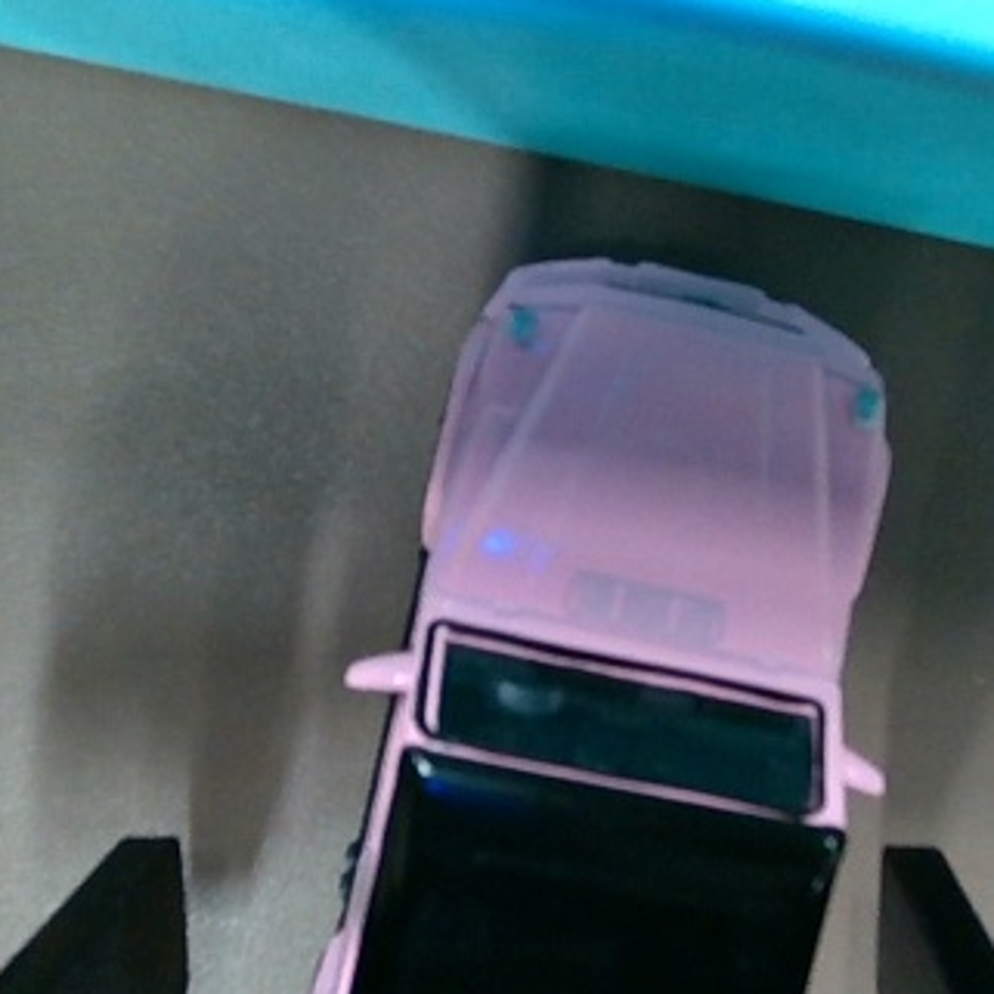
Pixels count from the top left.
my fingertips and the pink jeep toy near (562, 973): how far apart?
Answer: around 50mm
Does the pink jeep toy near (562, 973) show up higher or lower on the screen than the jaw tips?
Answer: lower
